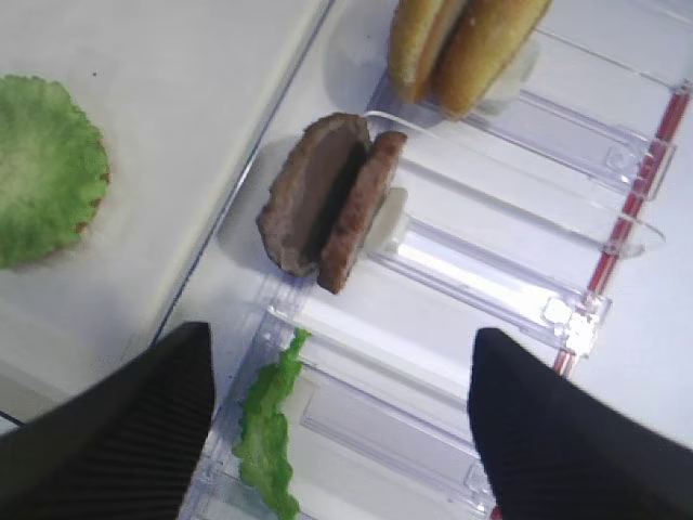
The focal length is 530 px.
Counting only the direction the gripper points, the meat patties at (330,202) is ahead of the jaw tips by 15.3 cm.
